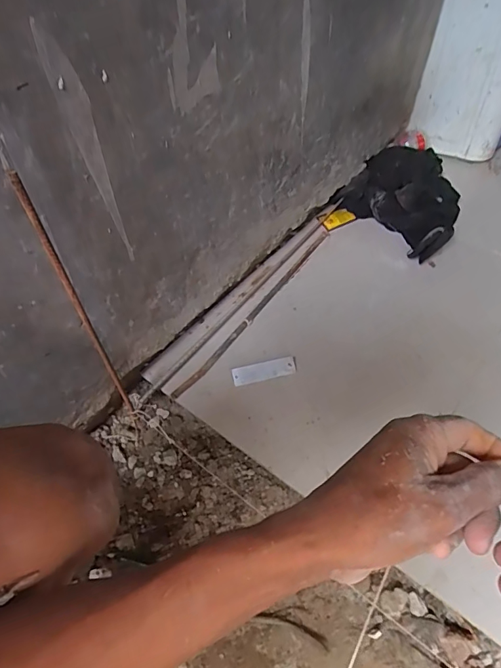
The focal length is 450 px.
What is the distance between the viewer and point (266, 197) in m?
0.702

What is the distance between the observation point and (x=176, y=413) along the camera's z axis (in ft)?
2.333

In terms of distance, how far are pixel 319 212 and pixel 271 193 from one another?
0.791 feet

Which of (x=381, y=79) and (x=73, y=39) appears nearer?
(x=73, y=39)

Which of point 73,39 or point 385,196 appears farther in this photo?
point 385,196

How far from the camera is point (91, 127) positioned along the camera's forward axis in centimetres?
39.2

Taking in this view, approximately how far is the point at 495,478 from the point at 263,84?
0.507m

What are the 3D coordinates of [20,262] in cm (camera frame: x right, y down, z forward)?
(-21.2, -6.6, 41.7)

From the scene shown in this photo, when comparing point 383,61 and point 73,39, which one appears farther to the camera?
point 383,61

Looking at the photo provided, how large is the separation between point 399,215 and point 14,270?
0.689 m

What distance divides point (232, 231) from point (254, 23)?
0.265 metres

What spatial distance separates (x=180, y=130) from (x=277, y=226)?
0.322 metres

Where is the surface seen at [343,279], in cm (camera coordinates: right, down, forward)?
(17.0, -9.8, 82.1)

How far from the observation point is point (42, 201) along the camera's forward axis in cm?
40.6

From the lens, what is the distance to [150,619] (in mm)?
233

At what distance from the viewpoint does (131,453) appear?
692 millimetres

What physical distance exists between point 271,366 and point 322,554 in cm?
48.6

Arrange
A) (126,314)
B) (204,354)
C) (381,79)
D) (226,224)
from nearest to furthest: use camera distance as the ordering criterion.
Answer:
(126,314) → (226,224) → (204,354) → (381,79)

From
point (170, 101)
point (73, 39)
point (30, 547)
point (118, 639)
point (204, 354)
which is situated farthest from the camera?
point (204, 354)

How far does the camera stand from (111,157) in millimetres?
429

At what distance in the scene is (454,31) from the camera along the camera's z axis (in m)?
0.868

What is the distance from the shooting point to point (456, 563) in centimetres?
53.5

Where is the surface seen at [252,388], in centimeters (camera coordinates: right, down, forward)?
(0.3, 8.4, 69.7)
